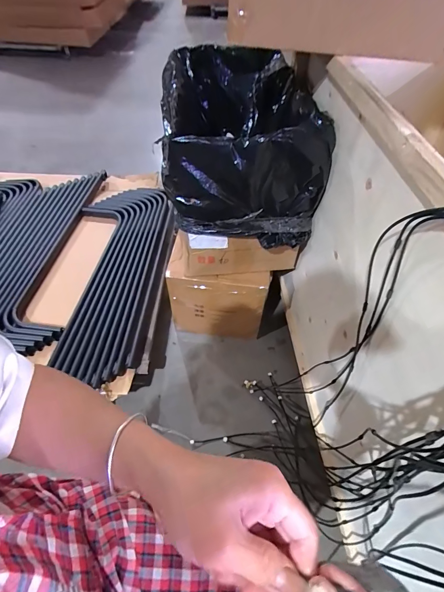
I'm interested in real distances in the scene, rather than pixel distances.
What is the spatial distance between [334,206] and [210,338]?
64.4 centimetres

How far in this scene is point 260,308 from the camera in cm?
103.8

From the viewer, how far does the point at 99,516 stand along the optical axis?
1.216 feet

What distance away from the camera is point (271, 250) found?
0.899 meters

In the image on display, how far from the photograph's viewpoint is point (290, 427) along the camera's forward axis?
101.9cm

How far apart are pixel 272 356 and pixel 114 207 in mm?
921

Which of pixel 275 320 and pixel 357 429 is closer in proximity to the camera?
pixel 357 429

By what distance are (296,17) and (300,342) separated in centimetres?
79.0

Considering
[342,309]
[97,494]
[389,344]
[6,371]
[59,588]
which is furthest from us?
[342,309]

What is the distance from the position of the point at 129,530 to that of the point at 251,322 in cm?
79.0

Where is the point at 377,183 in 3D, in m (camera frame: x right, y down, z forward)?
(0.270, -0.195, 0.556)

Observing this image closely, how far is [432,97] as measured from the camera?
101.2cm

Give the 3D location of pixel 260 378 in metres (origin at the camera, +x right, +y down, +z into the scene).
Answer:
(0.134, 0.285, 1.105)

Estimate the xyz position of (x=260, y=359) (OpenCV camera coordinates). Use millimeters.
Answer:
(140, 229, 1160)

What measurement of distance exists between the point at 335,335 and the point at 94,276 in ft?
3.013

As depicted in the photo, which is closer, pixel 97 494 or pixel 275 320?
pixel 97 494

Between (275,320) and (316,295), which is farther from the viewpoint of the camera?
(275,320)

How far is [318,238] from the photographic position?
86.0 centimetres

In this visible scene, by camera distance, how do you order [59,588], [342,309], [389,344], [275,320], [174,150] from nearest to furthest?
[59,588] < [389,344] < [174,150] < [342,309] < [275,320]

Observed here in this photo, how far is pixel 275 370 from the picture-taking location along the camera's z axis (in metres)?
1.136

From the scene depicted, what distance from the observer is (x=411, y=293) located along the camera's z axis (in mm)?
475

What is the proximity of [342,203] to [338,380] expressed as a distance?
39.5 centimetres

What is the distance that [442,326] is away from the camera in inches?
16.29
